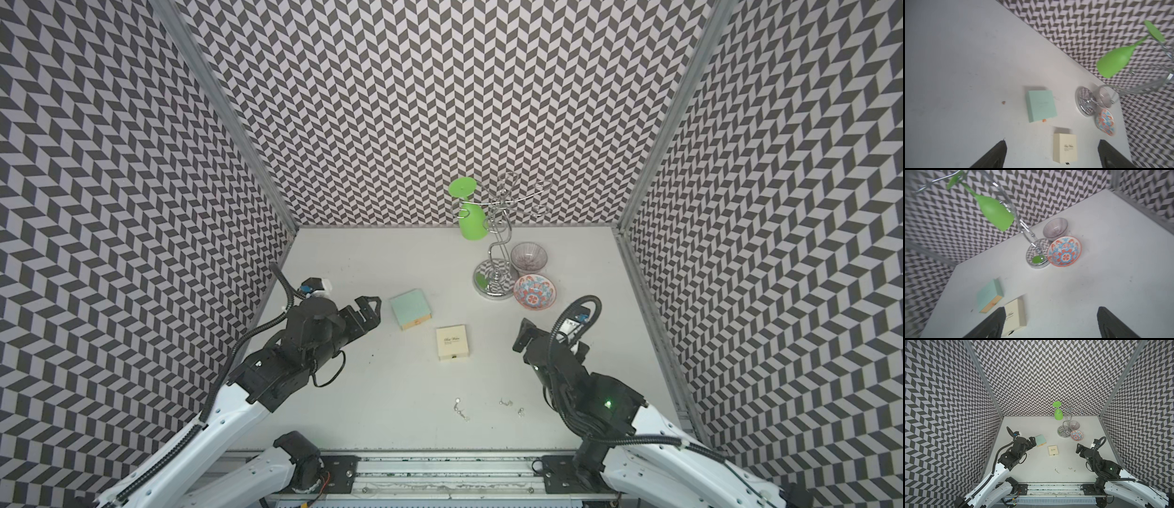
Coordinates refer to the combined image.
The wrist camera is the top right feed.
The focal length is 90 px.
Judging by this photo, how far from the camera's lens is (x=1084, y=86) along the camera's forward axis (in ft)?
1.94

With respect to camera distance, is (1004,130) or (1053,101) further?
(1053,101)

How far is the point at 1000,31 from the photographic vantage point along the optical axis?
0.41 metres

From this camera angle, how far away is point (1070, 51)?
60.5cm

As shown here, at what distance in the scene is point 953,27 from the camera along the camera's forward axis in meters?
0.31

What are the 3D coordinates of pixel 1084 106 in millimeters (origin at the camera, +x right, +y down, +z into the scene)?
(207, 93, 470)

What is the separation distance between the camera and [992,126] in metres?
0.26

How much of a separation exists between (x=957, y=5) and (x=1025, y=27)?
271mm

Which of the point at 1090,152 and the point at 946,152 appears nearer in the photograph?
the point at 946,152

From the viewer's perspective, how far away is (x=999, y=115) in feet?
0.92

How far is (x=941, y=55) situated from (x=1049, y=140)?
1.353ft

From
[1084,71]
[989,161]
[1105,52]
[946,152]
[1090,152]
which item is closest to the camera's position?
[989,161]

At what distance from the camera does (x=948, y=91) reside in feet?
0.80

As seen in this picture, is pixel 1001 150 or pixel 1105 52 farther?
pixel 1105 52

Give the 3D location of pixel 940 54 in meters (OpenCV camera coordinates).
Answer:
(-0.289, -0.084, 0.264)

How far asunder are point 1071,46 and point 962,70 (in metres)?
0.54

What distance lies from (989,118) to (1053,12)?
0.49 meters

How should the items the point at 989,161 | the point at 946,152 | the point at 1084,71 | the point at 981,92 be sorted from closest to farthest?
the point at 989,161, the point at 946,152, the point at 981,92, the point at 1084,71

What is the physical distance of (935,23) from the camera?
288 millimetres

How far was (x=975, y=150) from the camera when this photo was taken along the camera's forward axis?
227 mm

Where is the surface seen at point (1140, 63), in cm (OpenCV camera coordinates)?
(60.5, -13.5, 58.4)

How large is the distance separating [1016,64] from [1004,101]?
0.15 m

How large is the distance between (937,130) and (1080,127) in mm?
481
